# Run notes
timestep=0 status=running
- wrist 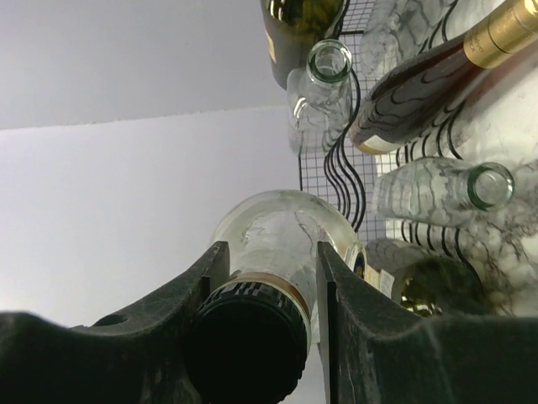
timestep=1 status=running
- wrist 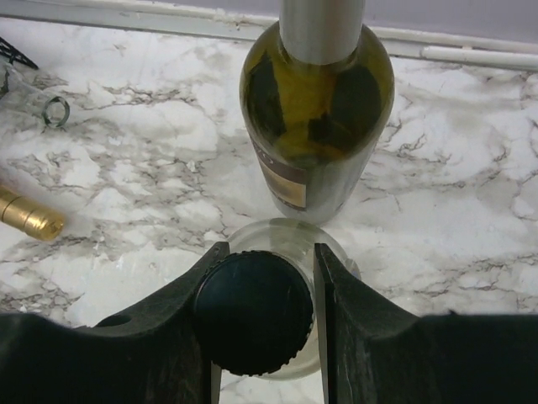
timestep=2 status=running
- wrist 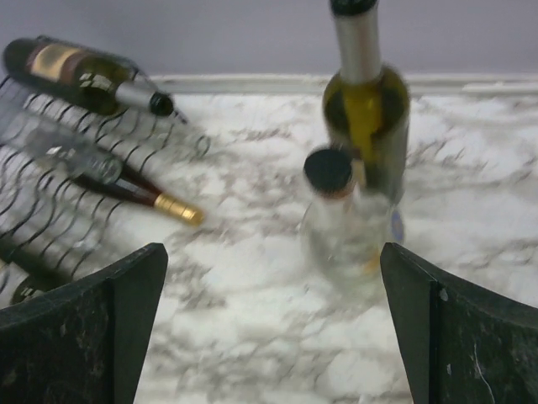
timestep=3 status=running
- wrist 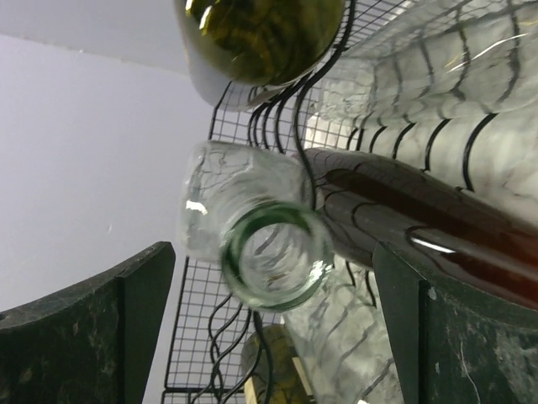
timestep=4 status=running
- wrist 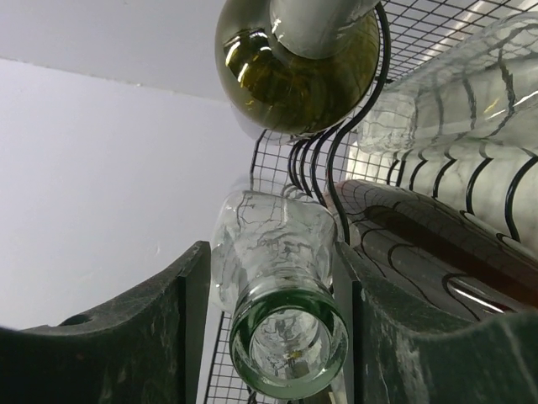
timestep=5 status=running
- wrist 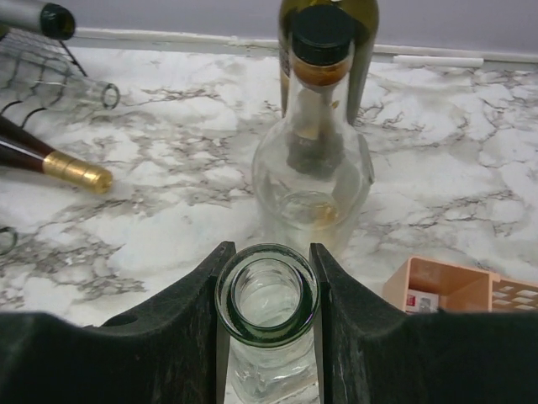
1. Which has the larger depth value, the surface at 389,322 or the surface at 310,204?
the surface at 310,204
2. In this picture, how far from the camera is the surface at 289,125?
21.6 centimetres
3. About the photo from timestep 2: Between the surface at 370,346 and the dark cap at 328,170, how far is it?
27.0 centimetres
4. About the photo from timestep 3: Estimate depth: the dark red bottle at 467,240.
14.3 centimetres
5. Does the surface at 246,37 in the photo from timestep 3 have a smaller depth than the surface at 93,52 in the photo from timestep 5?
yes
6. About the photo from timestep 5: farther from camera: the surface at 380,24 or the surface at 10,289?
the surface at 380,24
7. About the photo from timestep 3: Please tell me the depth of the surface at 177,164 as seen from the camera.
56.1 centimetres
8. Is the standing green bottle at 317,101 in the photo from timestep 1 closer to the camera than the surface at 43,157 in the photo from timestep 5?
yes
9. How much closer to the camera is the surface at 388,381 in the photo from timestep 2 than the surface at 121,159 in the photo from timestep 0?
37.9 centimetres
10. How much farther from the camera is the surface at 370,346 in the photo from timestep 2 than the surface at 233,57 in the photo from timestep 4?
24.4 centimetres
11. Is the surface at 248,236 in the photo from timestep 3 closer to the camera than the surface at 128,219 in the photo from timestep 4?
yes
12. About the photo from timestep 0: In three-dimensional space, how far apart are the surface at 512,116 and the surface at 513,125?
0.7 centimetres
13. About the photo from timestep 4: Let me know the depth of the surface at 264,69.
14.4 centimetres
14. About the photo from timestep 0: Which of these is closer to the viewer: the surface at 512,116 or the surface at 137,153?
the surface at 512,116
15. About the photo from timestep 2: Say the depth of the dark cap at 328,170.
20.9 centimetres
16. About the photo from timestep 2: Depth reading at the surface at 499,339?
6.5 centimetres
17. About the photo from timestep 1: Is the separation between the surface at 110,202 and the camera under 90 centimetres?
yes
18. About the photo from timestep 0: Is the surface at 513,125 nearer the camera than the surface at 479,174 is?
no
